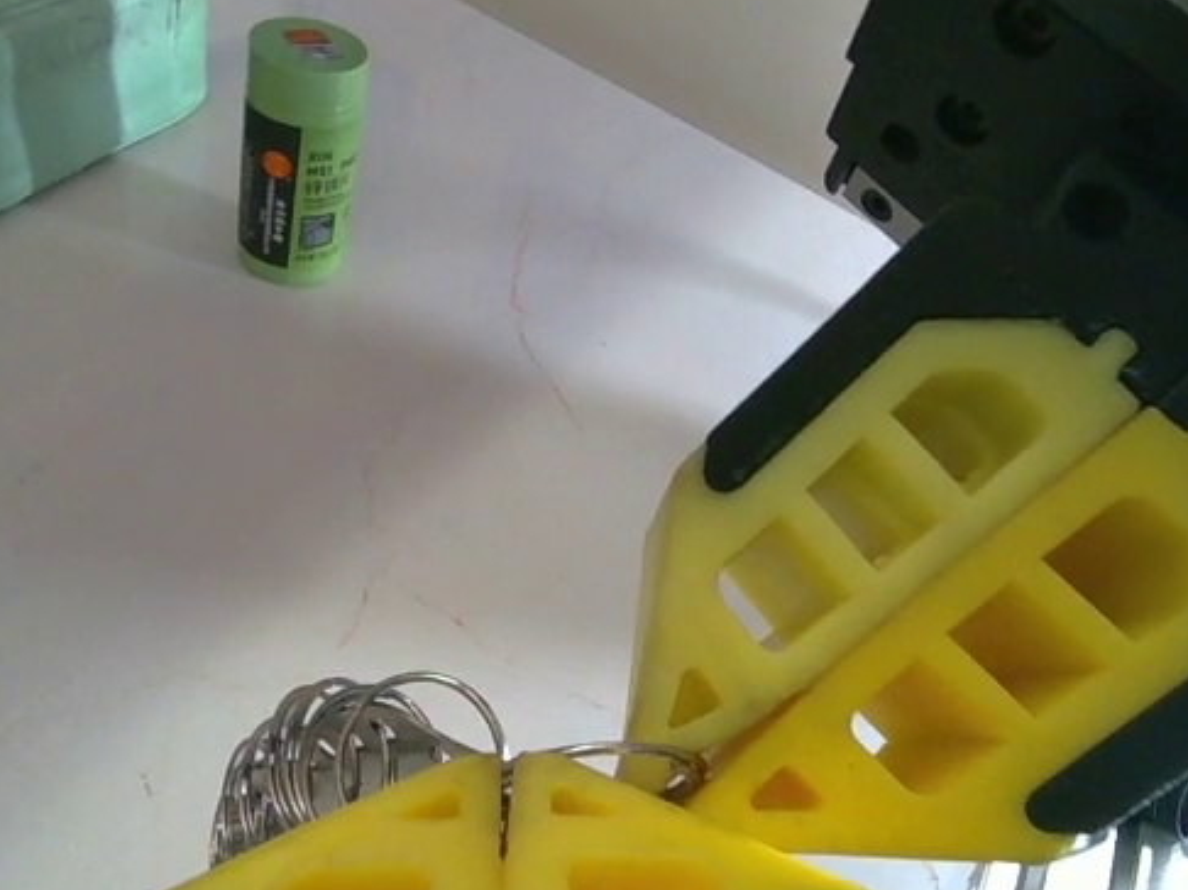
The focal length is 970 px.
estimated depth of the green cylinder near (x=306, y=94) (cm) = 38.4
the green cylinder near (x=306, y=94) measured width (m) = 0.047
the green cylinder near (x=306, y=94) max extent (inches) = 4.5
